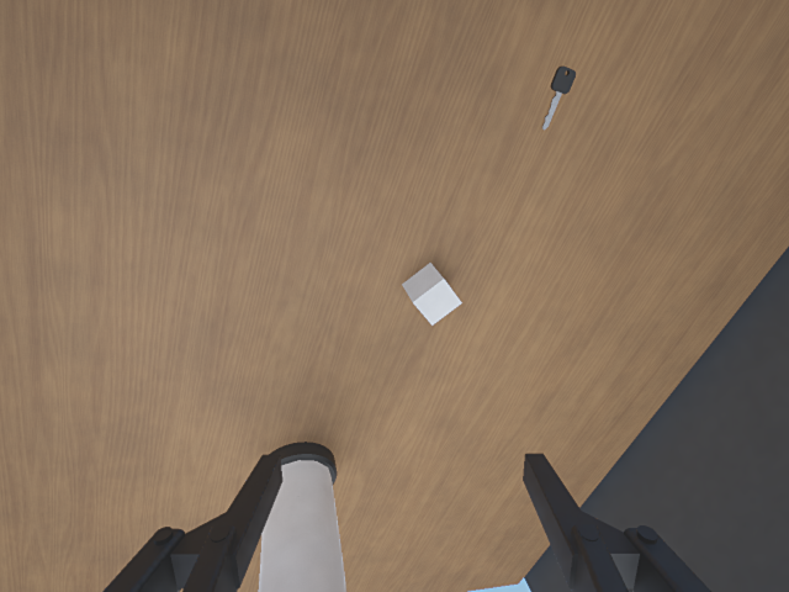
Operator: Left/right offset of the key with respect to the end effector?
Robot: Estimate: 13.1 cm right.
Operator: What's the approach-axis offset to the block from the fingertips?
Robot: Approx. 22.6 cm.
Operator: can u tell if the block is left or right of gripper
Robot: Right for the block.
